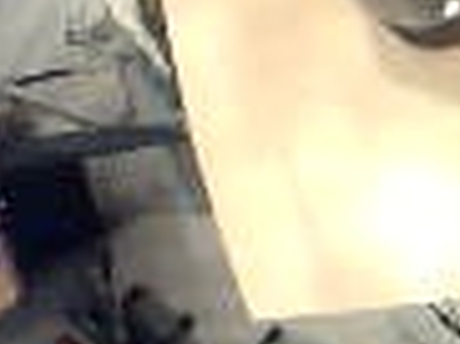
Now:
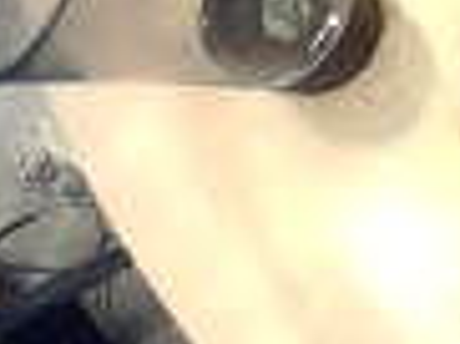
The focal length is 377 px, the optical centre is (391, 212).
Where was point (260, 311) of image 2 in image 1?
[289, 213]
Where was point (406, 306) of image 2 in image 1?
[423, 248]
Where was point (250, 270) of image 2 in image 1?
[294, 173]
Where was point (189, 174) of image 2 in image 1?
[270, 71]
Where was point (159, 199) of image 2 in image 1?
[231, 84]
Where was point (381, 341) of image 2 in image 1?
[388, 273]
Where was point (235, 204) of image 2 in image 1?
[303, 111]
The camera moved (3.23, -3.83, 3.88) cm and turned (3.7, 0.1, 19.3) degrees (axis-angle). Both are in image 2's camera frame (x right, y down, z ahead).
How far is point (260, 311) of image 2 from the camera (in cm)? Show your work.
Match in image 1: (289, 213)
Lens distortion: too large to triangulate
Depth by eye ≈ 38.1 cm
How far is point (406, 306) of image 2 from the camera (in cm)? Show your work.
Match in image 1: (423, 248)
Lens distortion: small
Corrected for the turn = (423, 248) rotated by (-3.7, -0.1, -19.3) degrees = (437, 260)
Shift in y = 260 - 306 = -46 px
Pixels from centre = 260 - 212 = 48 px
Depth = (focal length · move down - pixels from centre · move ahead) / shift = (377 · (-3.83) - 48 · 3.88) / (-46) = (-1443.91 - 186.24) / (-46) = -1630.15 / (-46) = 35.4 cm
